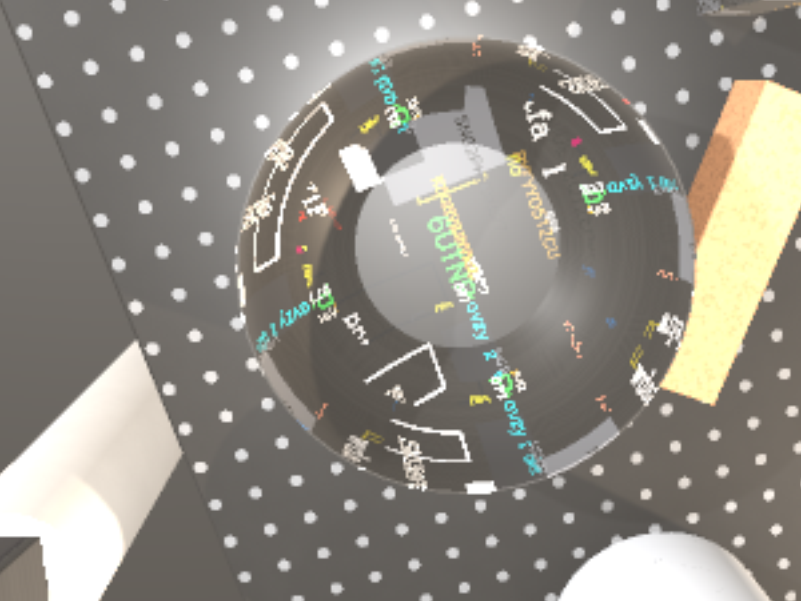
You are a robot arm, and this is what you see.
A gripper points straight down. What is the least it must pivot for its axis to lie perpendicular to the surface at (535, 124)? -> 46 degrees.
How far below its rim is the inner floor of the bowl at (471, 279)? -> 0.092m.
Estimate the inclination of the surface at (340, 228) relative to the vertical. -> 51 degrees.
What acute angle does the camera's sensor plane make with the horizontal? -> 11 degrees.
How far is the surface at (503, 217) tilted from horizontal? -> 0 degrees.
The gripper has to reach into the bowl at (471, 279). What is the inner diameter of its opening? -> 0.202m.
